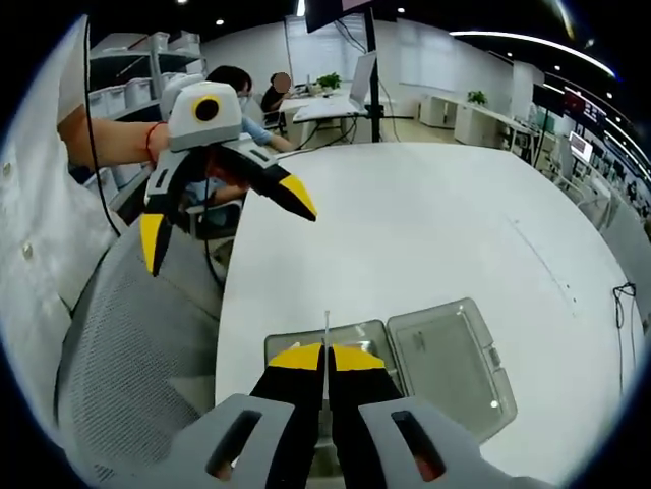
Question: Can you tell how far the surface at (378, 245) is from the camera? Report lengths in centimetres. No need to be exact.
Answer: 33

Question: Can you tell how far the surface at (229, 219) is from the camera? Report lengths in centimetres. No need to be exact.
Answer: 93

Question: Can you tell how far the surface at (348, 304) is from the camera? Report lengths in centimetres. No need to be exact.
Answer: 26

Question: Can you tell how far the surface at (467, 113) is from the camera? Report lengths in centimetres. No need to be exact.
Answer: 246

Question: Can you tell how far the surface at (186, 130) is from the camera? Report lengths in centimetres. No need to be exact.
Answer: 15

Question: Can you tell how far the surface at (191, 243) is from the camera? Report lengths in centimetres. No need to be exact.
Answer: 27

